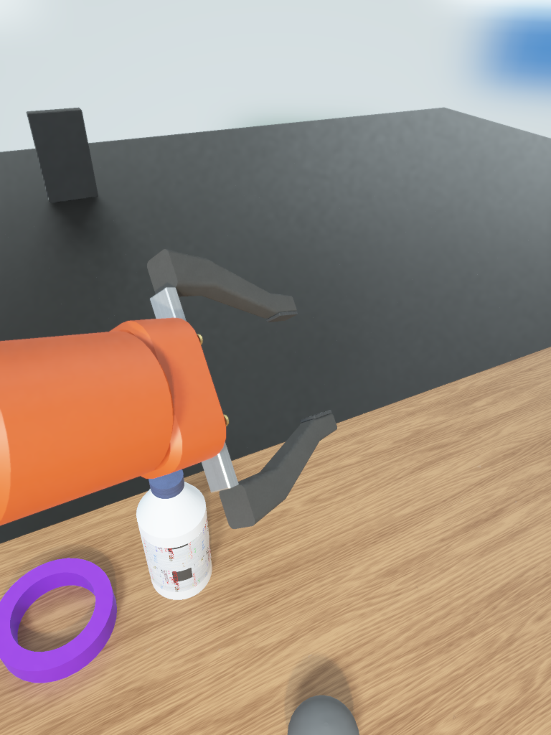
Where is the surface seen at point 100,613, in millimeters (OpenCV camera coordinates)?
(-164, 230, 484)

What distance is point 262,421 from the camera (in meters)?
1.652

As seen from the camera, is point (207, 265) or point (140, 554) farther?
point (140, 554)

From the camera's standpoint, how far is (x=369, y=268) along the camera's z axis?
252.1cm

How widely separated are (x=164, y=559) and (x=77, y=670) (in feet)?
0.402

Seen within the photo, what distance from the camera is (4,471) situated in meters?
0.133

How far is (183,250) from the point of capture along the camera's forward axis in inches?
103.73

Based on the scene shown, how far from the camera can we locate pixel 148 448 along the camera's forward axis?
170 millimetres

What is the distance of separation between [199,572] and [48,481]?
403 millimetres

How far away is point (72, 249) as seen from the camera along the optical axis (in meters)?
2.624

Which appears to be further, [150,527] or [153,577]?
[153,577]

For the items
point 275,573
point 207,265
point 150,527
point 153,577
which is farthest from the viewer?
point 275,573

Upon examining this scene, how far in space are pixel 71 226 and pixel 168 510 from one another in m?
2.764

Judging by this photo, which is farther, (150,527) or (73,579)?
(73,579)

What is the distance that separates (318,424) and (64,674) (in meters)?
0.374

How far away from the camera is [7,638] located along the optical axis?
0.465 m

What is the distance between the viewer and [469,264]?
2.573m

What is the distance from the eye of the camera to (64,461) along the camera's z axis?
145 millimetres

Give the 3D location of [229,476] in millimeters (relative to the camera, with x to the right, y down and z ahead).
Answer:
(-19, 44, 208)

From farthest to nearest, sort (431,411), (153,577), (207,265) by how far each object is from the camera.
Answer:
1. (431,411)
2. (153,577)
3. (207,265)

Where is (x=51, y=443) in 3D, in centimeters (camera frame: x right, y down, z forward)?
(-6.1, 2.1, 14.1)

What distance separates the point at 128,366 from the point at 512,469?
626mm

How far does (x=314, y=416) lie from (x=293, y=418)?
1411 millimetres
